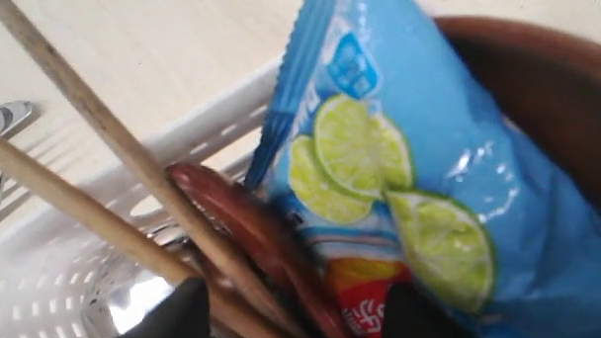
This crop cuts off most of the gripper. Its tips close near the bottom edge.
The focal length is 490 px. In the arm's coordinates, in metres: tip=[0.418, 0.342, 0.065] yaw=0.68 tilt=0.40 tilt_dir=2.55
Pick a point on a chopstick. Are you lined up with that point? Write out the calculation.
Chopstick: pixel (228, 309)
Where the gripper would land: (289, 330)
Offset right in the image ≈ -0.013 m
Offset up in the image ≈ 0.006 m
Image right, in the arm's axes = (cos(yaw), sin(yaw)) = (cos(0.68), sin(0.68)) = (0.778, 0.629)
Image up, in the arm's axes = (-sin(yaw), cos(yaw)) = (-0.629, 0.778)
Move = offset right * image right + offset up * image up = -0.013 * (0.778, 0.629) + 0.006 * (-0.629, 0.778) = (-0.014, -0.004) m
Goal = tip + move = (0.418, 0.342) + (-0.014, -0.004) = (0.404, 0.338) m
Length of the move = sqrt((-0.014)^2 + (-0.004)^2) = 0.015 m
Lined up (within 0.02 m)? 0.015 < 0.02, so yes
